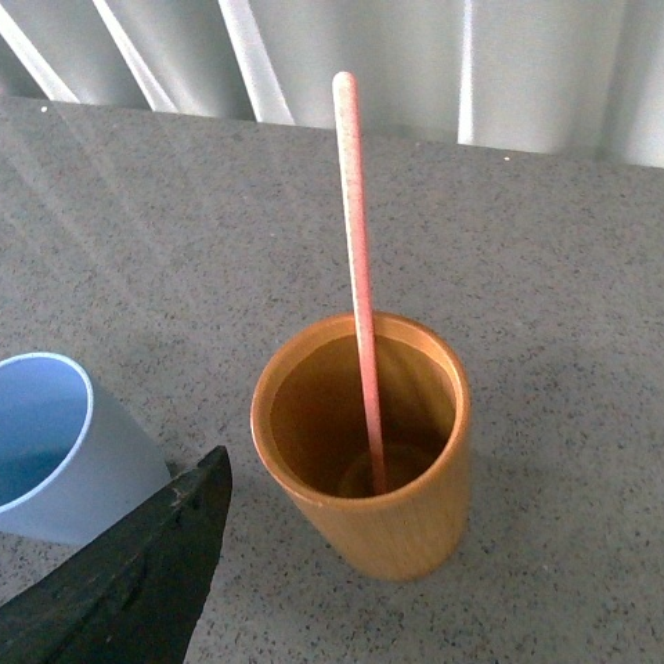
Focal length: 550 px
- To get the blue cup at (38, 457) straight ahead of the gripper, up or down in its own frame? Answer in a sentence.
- To aim directly at the blue cup at (38, 457), the end effector must shift, in its own frame, down.
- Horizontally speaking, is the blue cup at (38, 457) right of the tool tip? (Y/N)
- N
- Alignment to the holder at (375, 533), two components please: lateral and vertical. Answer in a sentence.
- In the plane at right angles to the fingers, the tool must move to align with the holder at (375, 533) by 1.8 cm left and 9.5 cm down.
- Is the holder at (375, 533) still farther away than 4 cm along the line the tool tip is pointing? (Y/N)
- Y
